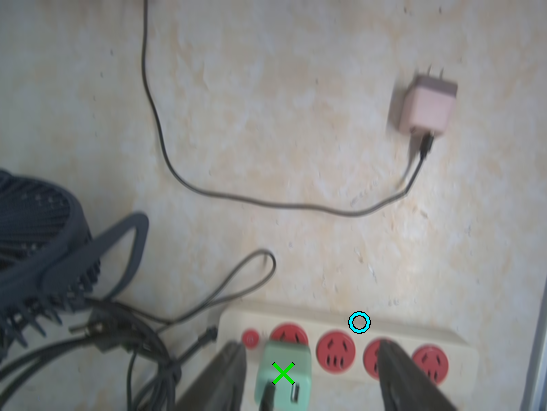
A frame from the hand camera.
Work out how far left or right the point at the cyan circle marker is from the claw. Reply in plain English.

Probably 55 millimetres right.

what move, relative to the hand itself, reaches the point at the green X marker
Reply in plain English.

You'd move 15 millimetres left, 81 millimetres down and 37 millimetres forward.

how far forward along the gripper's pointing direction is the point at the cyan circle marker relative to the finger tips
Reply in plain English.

Still 97 millimetres.

